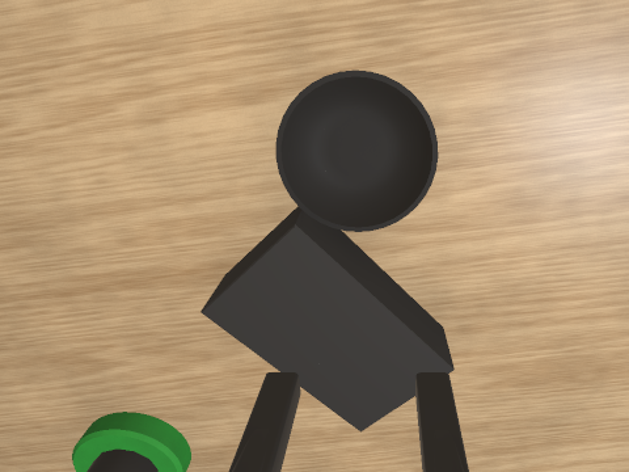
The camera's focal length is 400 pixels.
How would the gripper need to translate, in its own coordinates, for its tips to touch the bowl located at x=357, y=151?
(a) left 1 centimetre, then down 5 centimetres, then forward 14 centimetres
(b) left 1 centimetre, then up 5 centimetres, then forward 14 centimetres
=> b
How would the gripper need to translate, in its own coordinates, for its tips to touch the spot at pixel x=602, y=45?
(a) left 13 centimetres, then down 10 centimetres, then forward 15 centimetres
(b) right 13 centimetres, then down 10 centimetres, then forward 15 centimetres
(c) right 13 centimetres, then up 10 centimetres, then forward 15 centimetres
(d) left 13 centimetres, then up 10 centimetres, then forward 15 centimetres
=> c
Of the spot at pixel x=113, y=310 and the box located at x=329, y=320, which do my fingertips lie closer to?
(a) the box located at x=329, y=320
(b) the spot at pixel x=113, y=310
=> a
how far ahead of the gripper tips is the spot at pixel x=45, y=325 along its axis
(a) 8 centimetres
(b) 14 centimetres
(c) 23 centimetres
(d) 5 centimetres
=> b
